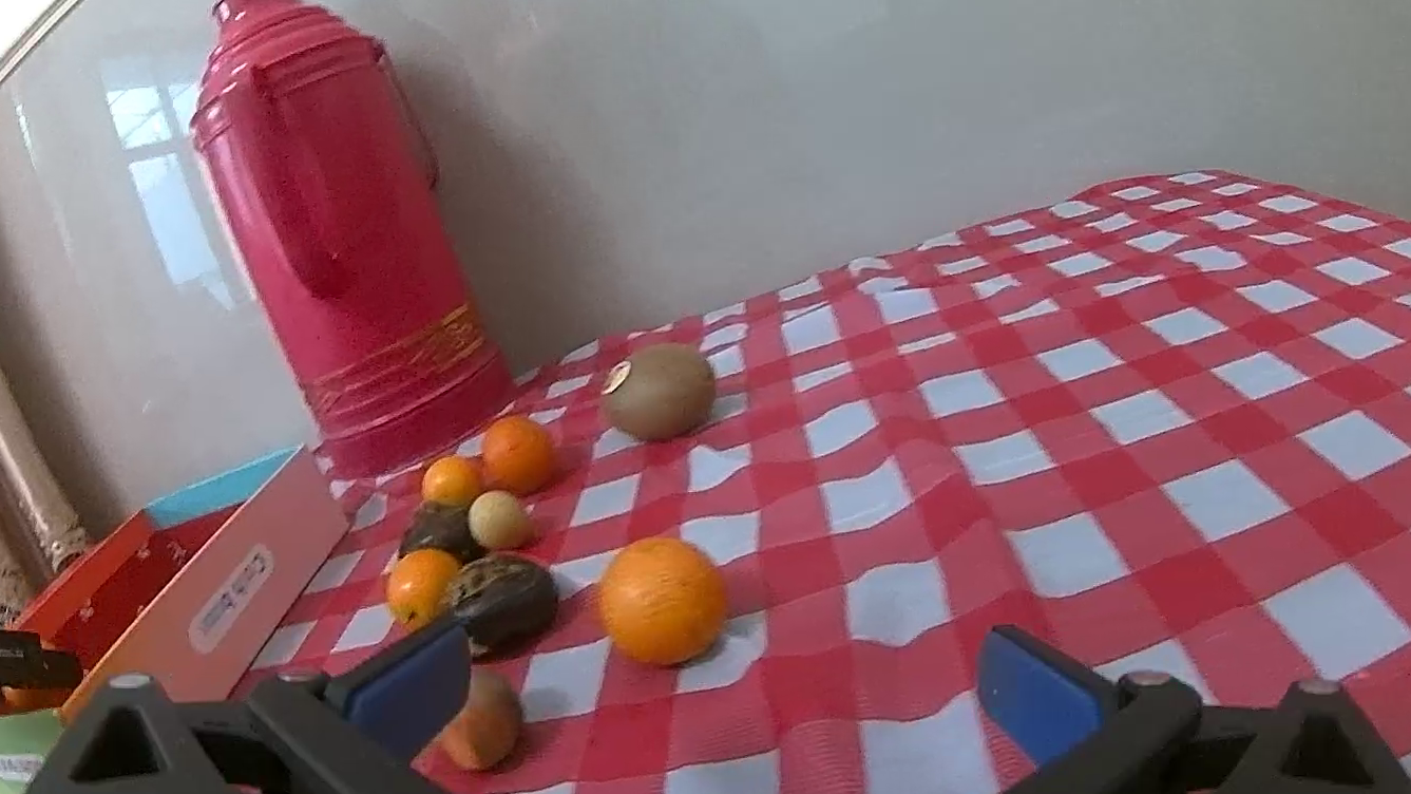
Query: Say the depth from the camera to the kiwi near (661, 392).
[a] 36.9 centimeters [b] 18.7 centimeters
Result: [a]
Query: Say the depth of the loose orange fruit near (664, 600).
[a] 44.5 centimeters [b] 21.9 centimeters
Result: [b]
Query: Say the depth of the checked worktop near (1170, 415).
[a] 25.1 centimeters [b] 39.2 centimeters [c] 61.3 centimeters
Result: [a]
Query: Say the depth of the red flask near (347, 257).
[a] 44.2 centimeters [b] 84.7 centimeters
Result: [a]
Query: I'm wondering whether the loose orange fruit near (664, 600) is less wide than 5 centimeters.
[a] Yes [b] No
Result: [a]
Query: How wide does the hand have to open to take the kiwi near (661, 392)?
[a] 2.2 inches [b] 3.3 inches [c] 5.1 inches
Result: [a]
